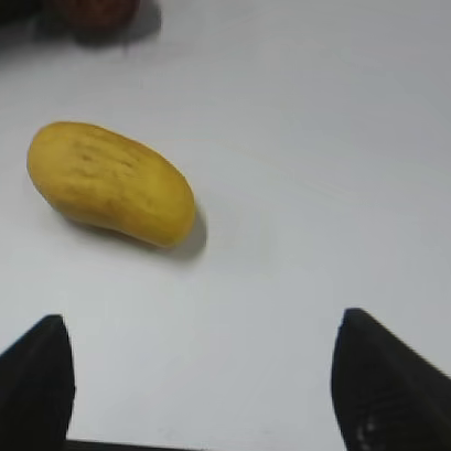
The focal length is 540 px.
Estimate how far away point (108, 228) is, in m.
0.34
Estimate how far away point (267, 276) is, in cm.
34.1
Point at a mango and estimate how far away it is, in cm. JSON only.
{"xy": [103, 179], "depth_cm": 31.6}
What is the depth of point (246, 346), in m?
0.32
